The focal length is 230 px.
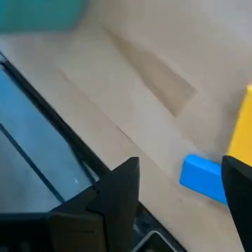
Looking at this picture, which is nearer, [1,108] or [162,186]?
[162,186]

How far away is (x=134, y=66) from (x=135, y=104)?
0.034 m

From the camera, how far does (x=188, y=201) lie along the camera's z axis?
0.202 m

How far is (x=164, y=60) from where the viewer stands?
0.185 meters

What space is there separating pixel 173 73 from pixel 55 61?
0.148 m

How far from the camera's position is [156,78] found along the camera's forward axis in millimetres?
194

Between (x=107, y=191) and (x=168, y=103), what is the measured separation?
0.435ft

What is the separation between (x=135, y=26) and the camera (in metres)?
0.196

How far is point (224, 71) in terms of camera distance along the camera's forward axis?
15.7cm

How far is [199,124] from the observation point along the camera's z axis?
17.8 cm

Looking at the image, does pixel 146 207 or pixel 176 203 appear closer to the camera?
pixel 176 203

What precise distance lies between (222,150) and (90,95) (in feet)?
0.479

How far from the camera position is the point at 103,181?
81 millimetres

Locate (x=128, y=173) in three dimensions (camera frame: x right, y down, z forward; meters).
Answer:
(0.001, 0.018, 0.087)

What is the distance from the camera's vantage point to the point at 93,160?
10.60 inches

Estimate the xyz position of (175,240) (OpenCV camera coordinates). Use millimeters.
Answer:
(49, 115, 222)

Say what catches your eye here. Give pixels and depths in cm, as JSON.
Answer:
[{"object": "blue bar", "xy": [203, 177], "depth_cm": 17.2}]

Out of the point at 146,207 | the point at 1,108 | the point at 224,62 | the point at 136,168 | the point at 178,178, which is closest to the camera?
the point at 136,168
